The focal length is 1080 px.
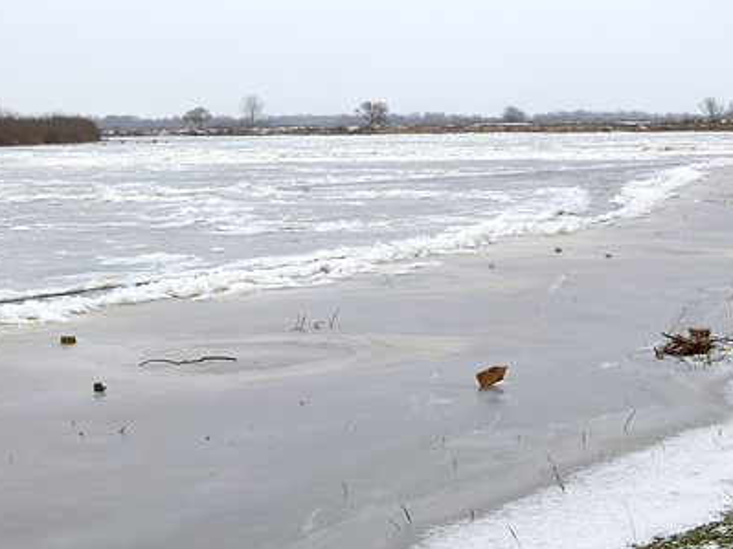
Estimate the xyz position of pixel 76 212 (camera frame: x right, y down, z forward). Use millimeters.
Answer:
(-7223, -1559, 26124)

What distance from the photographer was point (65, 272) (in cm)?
1593

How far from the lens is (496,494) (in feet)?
21.7

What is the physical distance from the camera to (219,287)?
47.5ft

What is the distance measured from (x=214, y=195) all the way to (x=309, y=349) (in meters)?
21.4

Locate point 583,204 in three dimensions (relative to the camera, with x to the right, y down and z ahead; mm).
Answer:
(5512, -1804, 28846)

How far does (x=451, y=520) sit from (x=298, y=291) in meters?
8.50

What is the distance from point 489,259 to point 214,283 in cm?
505

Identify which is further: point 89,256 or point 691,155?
point 691,155

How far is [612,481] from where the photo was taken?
6766 millimetres

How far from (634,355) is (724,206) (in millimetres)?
18223

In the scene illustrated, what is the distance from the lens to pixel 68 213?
84.1ft

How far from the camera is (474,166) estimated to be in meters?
49.9

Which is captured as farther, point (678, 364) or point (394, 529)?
point (678, 364)

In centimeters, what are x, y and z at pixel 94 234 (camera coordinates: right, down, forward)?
(-550, -82, 2127)

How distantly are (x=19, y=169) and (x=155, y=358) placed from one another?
1577 inches

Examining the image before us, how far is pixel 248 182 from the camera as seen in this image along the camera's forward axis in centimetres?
3786

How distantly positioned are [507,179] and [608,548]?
35.3 metres

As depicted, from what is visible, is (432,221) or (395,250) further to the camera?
(432,221)

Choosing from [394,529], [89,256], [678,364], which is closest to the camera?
[394,529]

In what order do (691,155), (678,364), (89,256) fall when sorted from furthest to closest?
(691,155), (89,256), (678,364)

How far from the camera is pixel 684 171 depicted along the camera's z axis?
4277 centimetres

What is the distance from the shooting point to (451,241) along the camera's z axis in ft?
63.9
